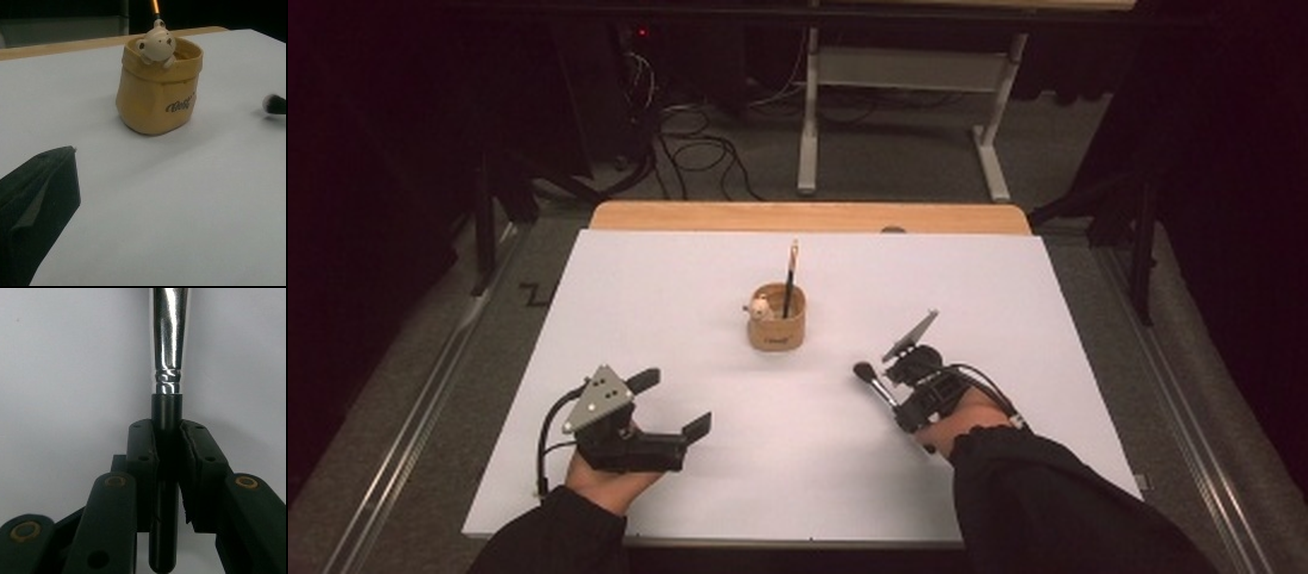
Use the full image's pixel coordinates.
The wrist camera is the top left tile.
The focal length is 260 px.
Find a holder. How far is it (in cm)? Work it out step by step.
Position in the image: (159, 90)
Opposite edges: (148, 133), (168, 29)
Span in the image = √((168 − 148)² + (133 − 29)²) = 106 px
Actual span ≈ 9.7 cm
Distance from the camera = focal length × actual span ÷ span in the image = 260 × 9.7 ÷ 106 = 23.8 cm
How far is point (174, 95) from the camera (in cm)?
24.2
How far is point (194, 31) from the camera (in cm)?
62.0
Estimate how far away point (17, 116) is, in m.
0.261
